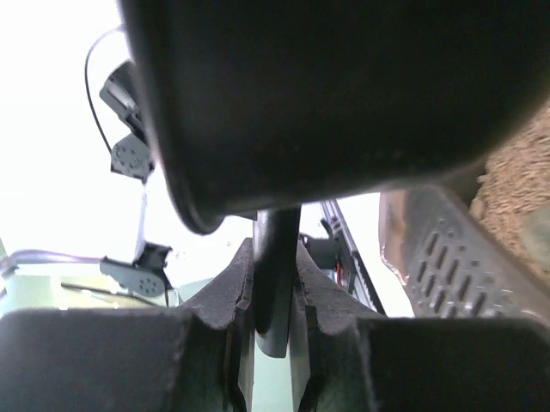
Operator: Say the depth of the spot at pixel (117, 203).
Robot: 58.6 cm
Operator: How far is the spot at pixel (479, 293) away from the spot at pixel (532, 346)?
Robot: 10.8 cm
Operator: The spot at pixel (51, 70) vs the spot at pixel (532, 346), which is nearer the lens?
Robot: the spot at pixel (532, 346)
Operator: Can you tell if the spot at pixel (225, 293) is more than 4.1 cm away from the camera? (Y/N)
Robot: Y
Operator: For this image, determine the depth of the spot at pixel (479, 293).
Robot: 12.6 cm
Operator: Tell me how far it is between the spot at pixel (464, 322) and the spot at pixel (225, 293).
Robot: 6.5 cm
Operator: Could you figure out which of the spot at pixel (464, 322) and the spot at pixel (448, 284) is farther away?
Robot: the spot at pixel (448, 284)
